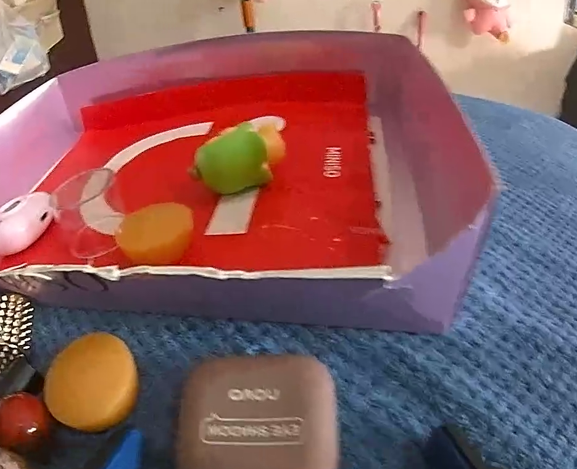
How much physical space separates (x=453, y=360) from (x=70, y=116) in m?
0.375

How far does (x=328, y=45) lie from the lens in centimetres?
26.3

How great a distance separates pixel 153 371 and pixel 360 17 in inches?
51.27

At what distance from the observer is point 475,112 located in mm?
308

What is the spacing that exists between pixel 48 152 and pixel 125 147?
92 mm

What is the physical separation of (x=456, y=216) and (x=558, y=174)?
0.181 meters

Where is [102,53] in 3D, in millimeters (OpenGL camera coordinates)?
(-728, 779, -1286)

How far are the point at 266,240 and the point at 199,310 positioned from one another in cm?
5.2

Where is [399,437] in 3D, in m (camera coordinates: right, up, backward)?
(0.036, -0.063, -0.103)

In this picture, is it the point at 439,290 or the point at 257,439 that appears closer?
the point at 257,439

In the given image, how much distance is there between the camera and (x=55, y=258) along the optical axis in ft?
0.600

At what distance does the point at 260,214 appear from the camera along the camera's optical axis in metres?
0.192

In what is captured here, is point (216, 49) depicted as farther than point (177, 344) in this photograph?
Yes

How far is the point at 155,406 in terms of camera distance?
0.384ft

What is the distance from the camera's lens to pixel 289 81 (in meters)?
0.282

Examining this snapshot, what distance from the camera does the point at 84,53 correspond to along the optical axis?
3.934ft

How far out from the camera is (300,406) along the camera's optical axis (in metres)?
0.098

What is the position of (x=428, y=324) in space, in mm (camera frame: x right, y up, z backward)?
(51, -31, -128)

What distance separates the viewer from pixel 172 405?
11.7 cm

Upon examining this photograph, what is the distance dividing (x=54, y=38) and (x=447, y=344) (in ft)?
4.721

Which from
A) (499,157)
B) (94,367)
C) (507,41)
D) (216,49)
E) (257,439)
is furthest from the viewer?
(507,41)

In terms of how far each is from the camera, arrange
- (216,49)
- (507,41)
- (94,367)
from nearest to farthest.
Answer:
(94,367)
(216,49)
(507,41)
